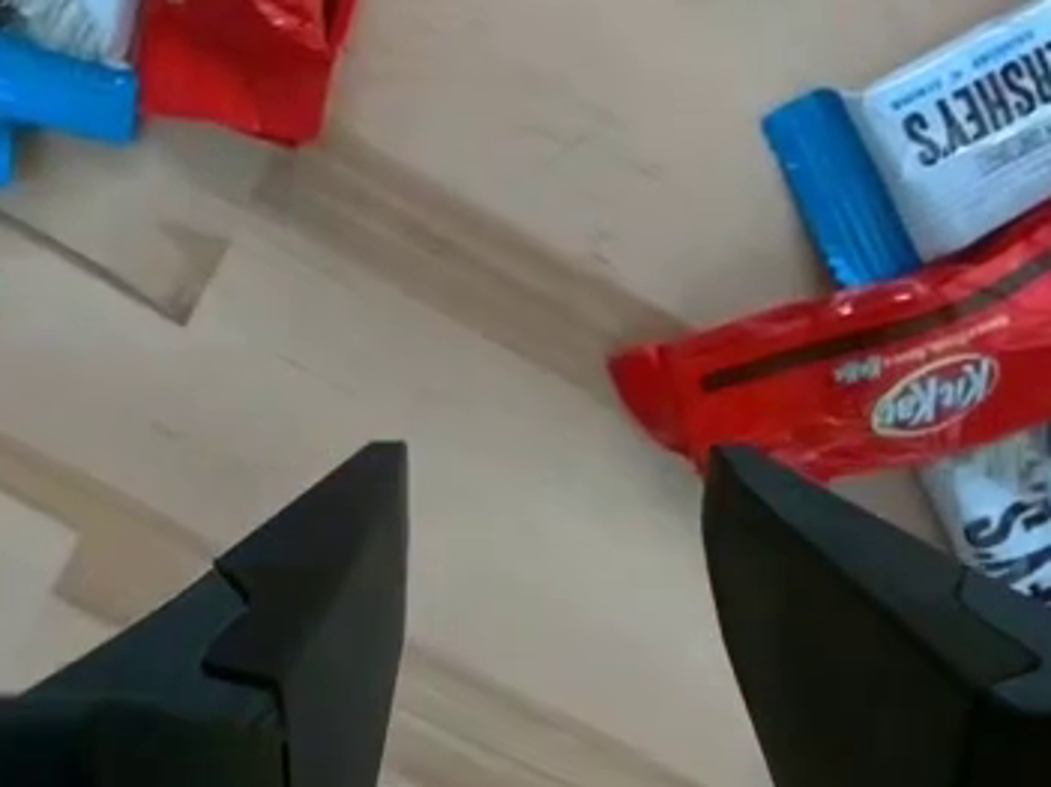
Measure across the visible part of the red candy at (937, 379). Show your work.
Physical span ≈ 2.8 cm
Endpoints: (904, 276), (960, 450)
Span in pixels = √((960 − 904)² + (450 − 276)²) = 183 px
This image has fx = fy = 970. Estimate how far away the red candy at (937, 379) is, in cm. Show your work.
Depth = focal length × physical span / span in pixels = 970 × 2.8 / 183 = 14.8 cm
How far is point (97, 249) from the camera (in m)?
0.17
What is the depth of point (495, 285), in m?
0.17
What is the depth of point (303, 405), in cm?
17.0
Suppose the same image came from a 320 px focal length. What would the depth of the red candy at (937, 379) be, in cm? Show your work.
Depth = focal length × physical span / span in pixels = 320 × 2.8 / 183 = 4.9 cm
